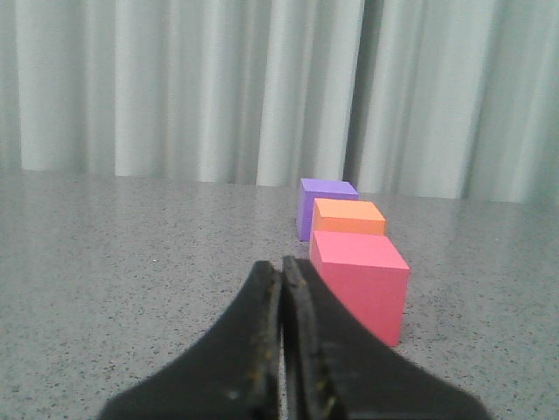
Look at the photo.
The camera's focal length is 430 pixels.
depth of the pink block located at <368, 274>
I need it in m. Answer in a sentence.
It's about 0.290 metres away.
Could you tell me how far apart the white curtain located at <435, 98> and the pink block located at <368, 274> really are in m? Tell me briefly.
0.522 metres
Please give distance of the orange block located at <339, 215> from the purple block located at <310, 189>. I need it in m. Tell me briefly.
0.099 metres
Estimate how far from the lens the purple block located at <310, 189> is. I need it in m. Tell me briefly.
0.482 metres.
